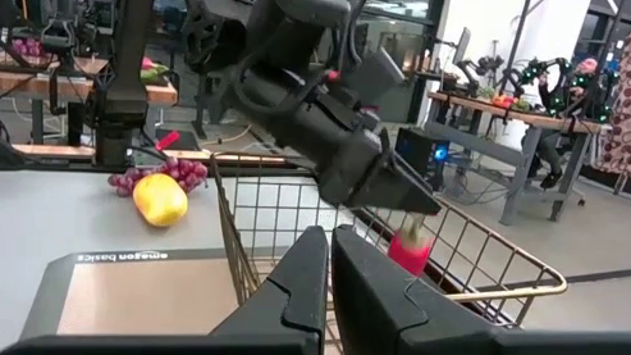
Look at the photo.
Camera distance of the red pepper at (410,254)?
Approximately 0.36 m
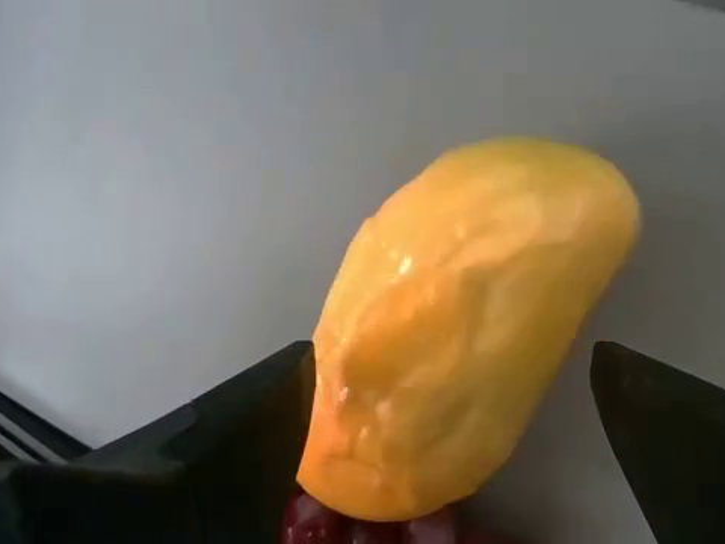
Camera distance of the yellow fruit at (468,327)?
Approximately 0.10 m
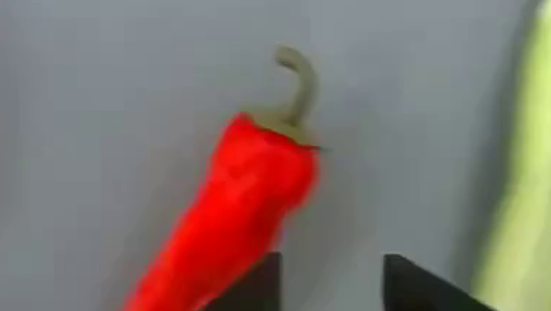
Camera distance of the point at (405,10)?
Approximately 0.15 m
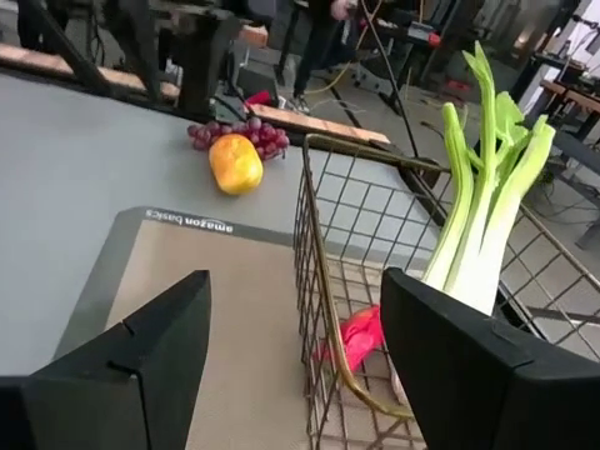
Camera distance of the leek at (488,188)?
Approximately 0.38 m
